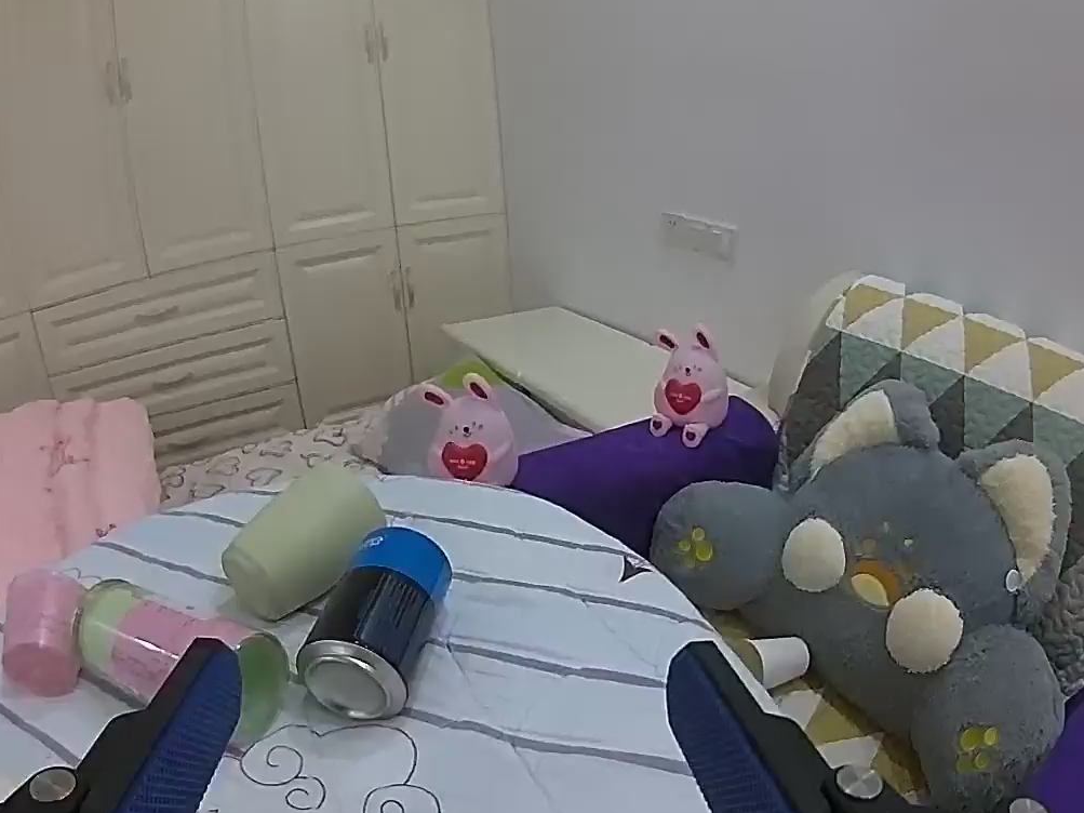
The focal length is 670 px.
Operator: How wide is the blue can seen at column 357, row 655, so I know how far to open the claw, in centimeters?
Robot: 6.1cm.
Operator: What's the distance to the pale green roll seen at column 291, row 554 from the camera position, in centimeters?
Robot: 43.5cm.
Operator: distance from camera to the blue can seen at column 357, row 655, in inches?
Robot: 13.4in.
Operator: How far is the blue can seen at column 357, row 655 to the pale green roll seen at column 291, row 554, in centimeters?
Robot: 11.8cm.
